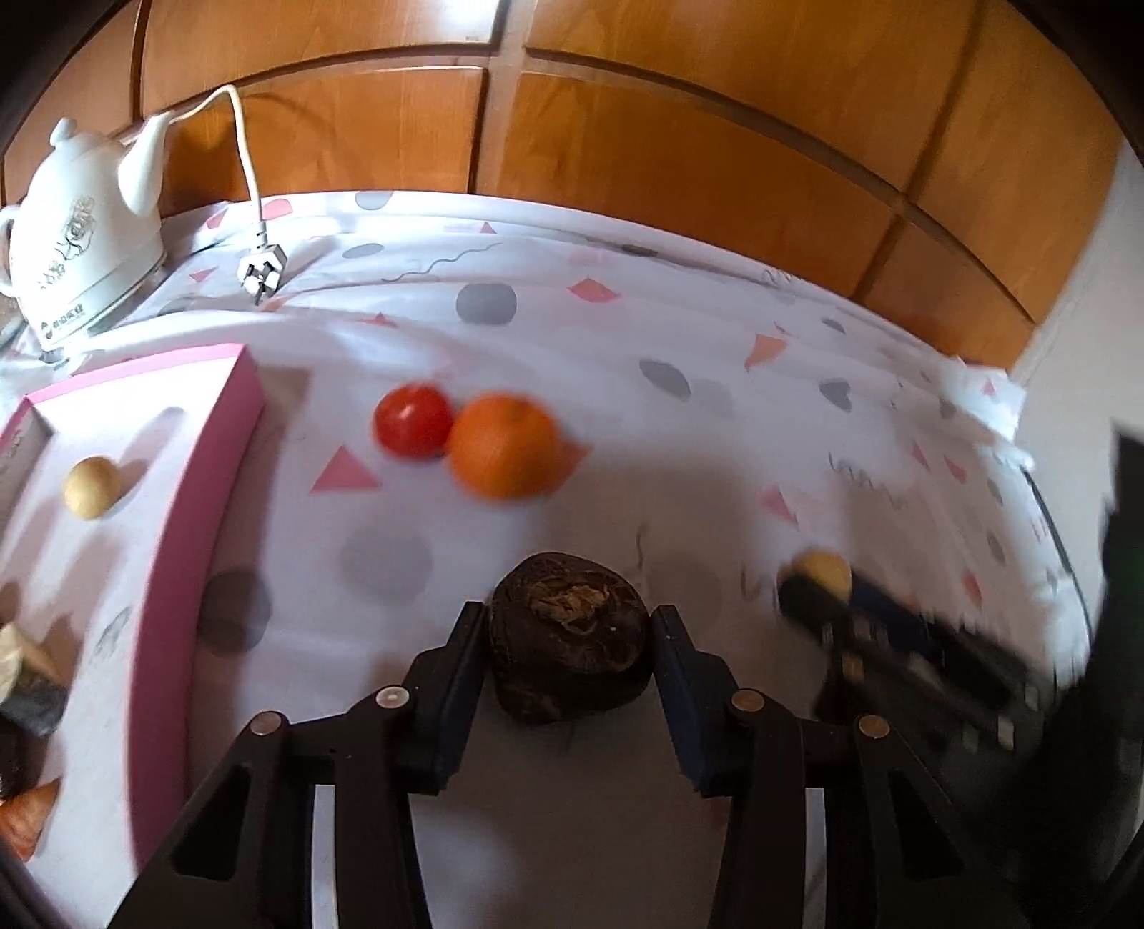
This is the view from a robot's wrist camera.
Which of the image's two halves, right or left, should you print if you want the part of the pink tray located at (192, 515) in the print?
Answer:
Left
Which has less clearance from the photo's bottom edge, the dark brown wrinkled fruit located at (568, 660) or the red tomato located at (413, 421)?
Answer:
The dark brown wrinkled fruit
